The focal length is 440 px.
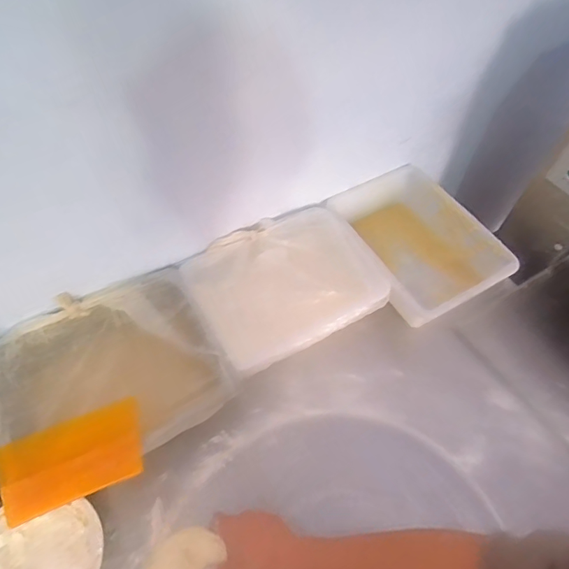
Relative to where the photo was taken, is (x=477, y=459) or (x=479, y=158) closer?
(x=477, y=459)

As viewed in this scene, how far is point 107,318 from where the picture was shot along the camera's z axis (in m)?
0.69

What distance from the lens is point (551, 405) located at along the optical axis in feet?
2.37

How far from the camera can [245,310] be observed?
2.456 ft

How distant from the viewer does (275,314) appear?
0.76 m

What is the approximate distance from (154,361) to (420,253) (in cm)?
54.3

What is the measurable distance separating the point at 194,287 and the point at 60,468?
0.32m

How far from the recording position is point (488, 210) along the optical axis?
1.03 metres

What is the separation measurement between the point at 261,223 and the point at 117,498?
0.49m

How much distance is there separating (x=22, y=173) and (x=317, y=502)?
26.21 inches

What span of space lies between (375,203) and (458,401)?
0.40 m

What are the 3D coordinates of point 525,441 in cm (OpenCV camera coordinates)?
(38.3, 24.9, 69.9)

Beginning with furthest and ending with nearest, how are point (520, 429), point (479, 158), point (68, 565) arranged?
point (479, 158) → point (520, 429) → point (68, 565)

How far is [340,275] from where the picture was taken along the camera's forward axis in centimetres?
77.8

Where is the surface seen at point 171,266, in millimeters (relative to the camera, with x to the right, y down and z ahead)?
(-197, -31, 768)

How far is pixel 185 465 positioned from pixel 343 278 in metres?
0.40

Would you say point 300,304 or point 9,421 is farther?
point 300,304

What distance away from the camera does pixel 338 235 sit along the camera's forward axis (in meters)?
0.79

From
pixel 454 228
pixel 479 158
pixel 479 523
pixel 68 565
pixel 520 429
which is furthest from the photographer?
pixel 479 158

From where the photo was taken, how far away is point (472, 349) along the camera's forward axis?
2.590 ft

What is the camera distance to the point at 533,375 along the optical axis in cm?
76.8

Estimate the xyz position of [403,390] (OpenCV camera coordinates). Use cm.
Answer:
(20.3, 18.0, 74.9)

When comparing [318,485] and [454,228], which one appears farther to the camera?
[454,228]
